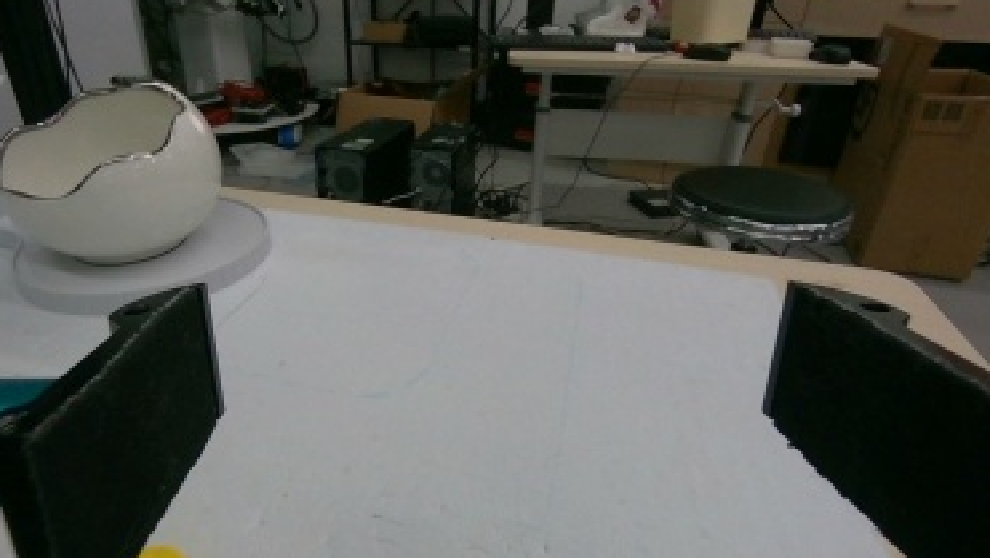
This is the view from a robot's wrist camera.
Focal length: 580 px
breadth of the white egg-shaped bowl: 12.7 centimetres
